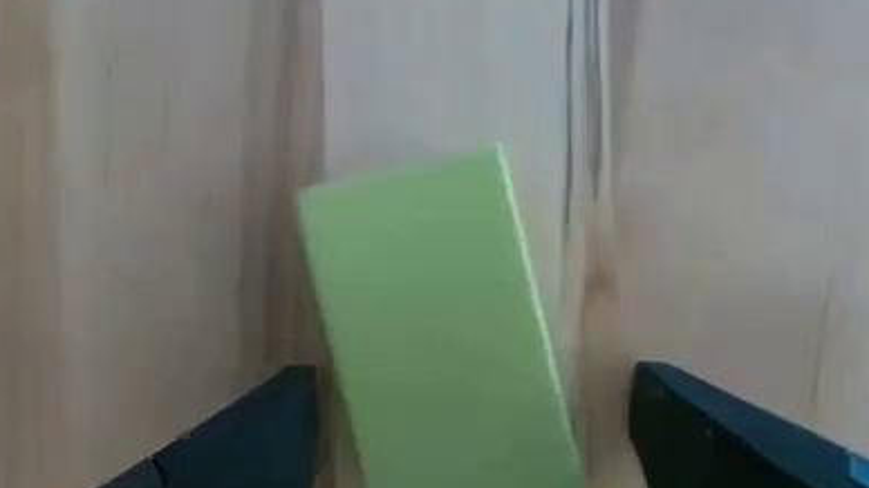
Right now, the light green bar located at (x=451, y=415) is 0.7 in from the gripper tips.
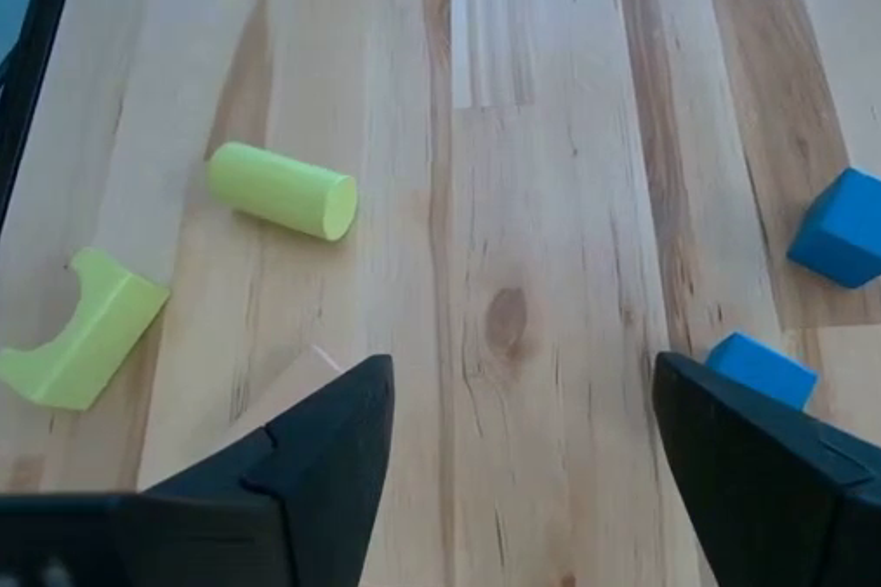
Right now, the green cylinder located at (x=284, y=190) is 6.7 in from the gripper tips.
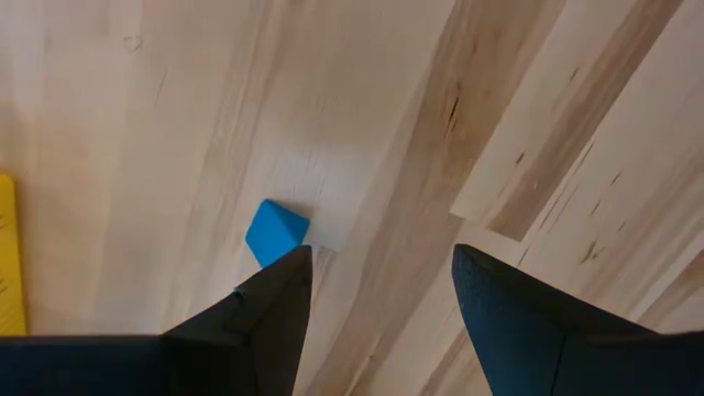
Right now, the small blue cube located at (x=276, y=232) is 3.6 in from the gripper tips.
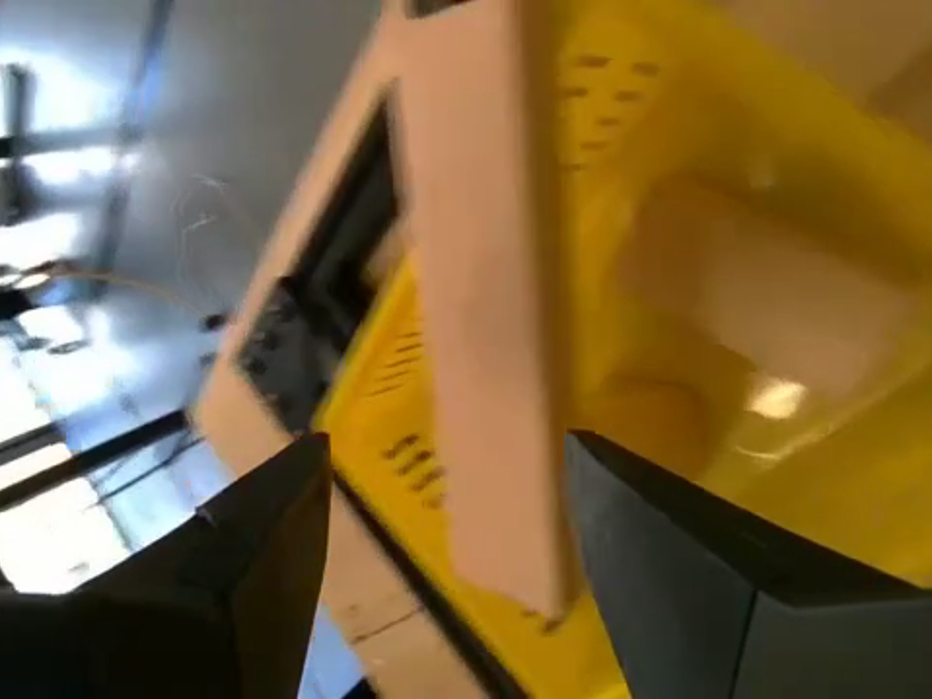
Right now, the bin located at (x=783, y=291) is 3.4 in from the gripper tips.
